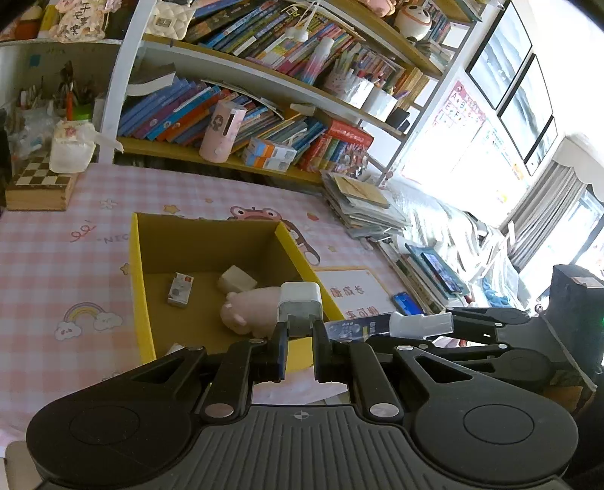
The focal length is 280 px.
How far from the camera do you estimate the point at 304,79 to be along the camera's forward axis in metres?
0.690

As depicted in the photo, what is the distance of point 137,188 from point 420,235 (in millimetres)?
1383

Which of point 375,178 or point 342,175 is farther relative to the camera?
point 375,178

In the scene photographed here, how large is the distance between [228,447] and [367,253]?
2.586ft

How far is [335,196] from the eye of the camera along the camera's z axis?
34.28 inches

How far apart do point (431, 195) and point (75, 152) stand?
194.6 centimetres

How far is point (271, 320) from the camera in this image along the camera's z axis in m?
0.381

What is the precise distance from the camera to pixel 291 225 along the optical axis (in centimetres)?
72.6

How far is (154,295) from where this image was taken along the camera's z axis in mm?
381

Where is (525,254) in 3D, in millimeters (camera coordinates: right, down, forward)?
(2877, -69, 2791)

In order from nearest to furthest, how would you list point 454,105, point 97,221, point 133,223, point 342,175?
point 133,223
point 97,221
point 342,175
point 454,105

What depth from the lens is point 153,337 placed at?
1.089 ft

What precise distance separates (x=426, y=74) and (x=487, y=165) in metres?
1.439

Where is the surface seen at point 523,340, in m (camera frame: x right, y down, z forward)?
(0.172, 0.063, 0.161)

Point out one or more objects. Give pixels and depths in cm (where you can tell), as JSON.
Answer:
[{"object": "pink checkered tablecloth", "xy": [56, 264]}, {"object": "white charger", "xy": [299, 301], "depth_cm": 14.3}]

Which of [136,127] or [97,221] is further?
[136,127]

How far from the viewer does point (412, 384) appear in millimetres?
71

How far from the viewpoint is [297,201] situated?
85.2cm
